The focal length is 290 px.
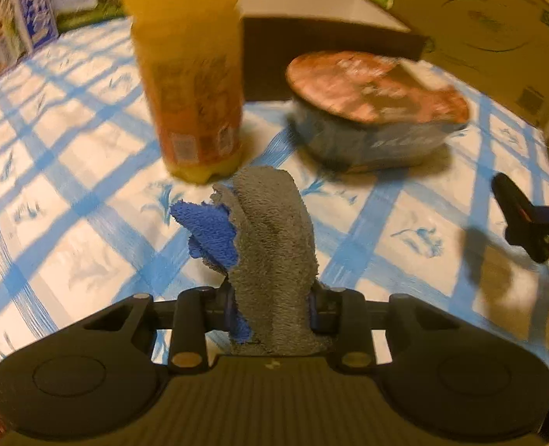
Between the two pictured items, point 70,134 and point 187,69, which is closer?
point 187,69

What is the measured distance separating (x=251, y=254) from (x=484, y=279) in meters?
0.25

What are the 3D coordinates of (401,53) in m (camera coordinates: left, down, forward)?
(-0.164, -0.213, 0.297)

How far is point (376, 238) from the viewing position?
249mm

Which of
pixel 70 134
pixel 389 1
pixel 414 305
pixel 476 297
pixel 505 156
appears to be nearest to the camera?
pixel 414 305

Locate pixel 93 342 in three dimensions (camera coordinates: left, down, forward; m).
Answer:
(0.047, 0.032, 0.061)

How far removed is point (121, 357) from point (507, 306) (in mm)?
316

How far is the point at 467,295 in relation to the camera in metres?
0.22

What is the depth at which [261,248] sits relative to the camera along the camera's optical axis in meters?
0.12

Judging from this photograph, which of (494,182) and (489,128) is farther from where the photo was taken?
(489,128)

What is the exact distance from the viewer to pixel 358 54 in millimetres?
277

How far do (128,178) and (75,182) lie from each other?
0.220 ft

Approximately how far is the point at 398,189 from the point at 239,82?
0.622 feet

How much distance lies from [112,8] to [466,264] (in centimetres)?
92.9

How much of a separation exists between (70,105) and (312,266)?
0.43 metres

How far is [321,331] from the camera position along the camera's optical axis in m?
0.11

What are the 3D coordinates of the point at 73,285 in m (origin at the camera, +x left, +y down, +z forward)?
(0.169, 0.055, 0.197)

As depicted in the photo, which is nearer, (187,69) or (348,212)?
(187,69)

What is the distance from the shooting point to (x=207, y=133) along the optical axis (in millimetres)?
223

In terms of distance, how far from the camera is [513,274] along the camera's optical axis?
23.2 cm

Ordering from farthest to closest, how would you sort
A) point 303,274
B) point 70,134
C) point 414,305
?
point 70,134, point 303,274, point 414,305

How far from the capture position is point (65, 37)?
0.52 m

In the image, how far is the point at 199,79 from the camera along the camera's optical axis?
7.08 inches
